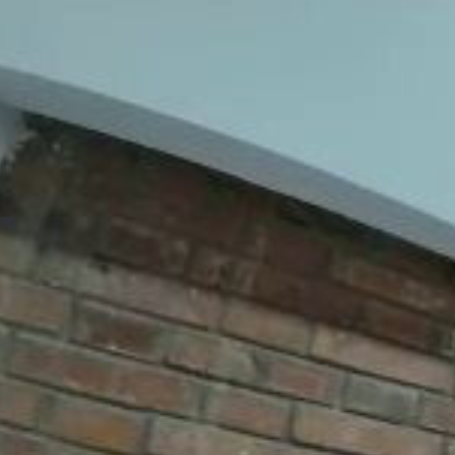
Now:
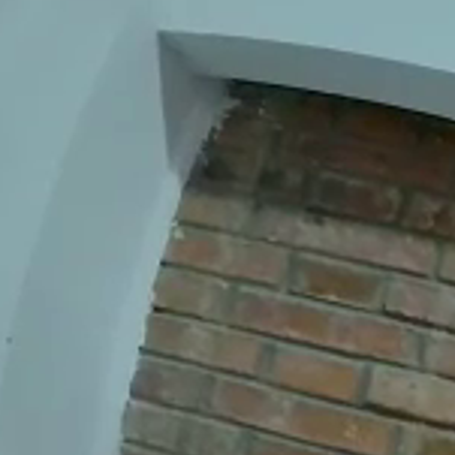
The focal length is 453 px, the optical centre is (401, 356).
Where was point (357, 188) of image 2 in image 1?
[145, 237]
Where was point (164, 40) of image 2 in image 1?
out of view
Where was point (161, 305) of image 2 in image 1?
out of view
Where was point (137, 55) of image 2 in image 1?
out of view
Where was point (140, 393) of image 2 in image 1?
out of view
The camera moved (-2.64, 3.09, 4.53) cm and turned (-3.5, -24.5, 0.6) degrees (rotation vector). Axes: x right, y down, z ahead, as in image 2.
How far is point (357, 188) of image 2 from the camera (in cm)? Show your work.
Same point in image 1: (145, 237)
Lens distortion: too large to triangulate
Depth by eye: about 56.7 cm
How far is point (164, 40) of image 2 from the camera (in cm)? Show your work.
Same point in image 1: out of view, so can't triangulate
Depth by eye: about 43.1 cm
